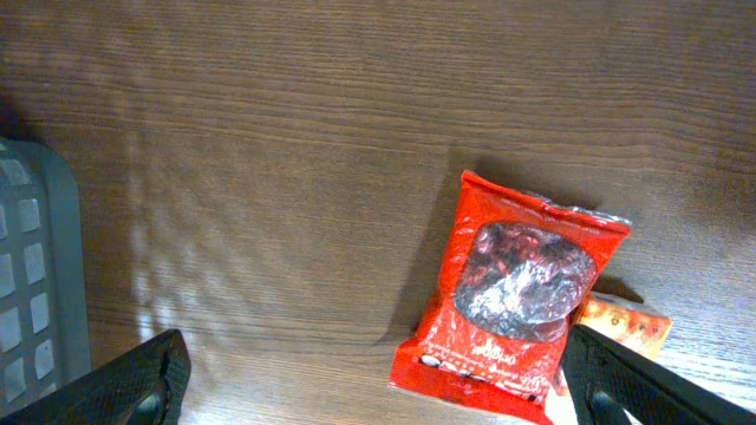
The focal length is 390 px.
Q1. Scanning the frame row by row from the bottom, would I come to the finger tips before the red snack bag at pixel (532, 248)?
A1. Yes.

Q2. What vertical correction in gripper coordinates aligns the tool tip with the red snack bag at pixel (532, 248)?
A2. Go 5.7 centimeters down.

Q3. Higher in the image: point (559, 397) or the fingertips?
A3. The fingertips are higher in the image.

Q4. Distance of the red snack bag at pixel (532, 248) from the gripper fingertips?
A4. Distance is 18.1 centimeters.

